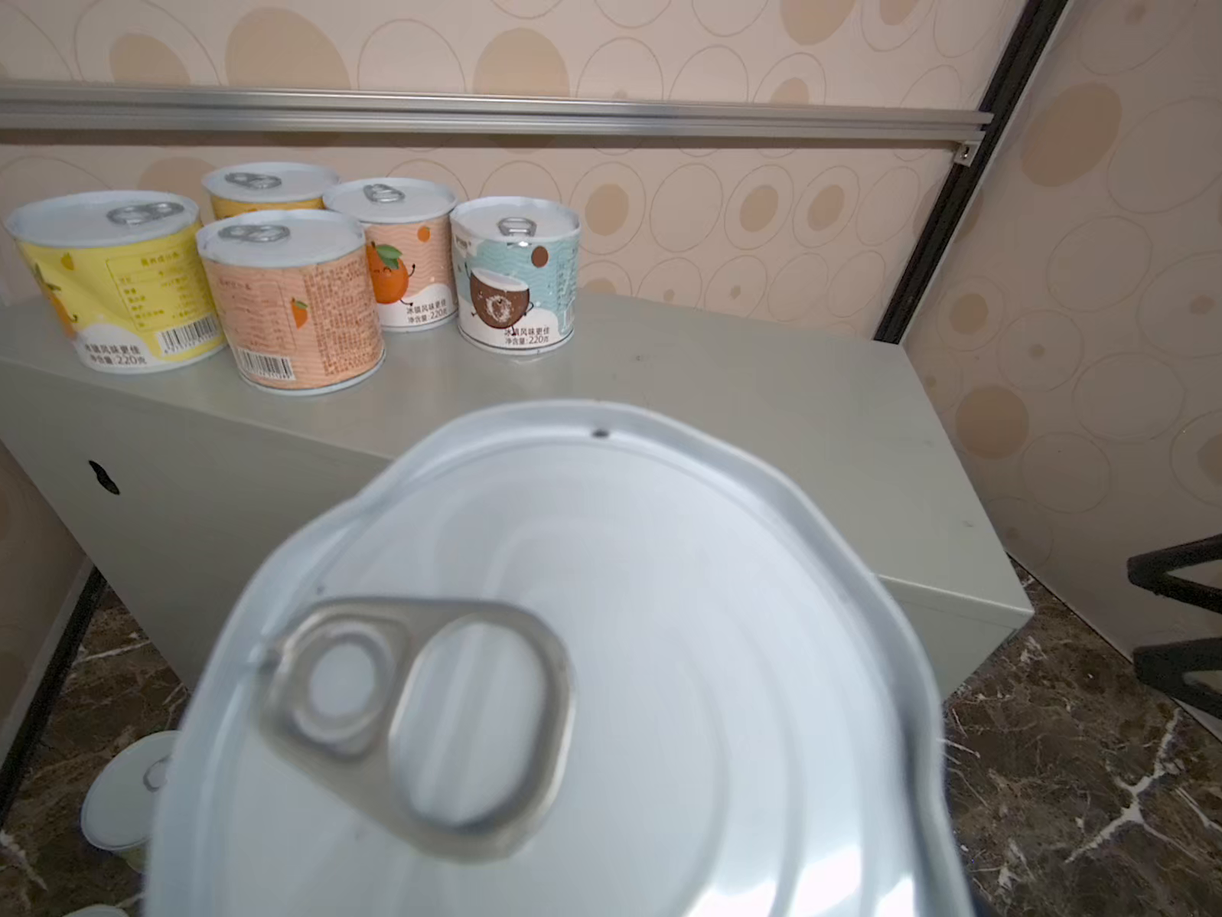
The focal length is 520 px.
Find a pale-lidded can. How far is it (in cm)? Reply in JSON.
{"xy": [109, 246], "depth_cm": 23.0}
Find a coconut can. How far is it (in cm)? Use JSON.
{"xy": [516, 237], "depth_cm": 26.8}
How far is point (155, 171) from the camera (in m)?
0.49
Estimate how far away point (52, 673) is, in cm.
54.6
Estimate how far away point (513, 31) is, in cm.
51.6
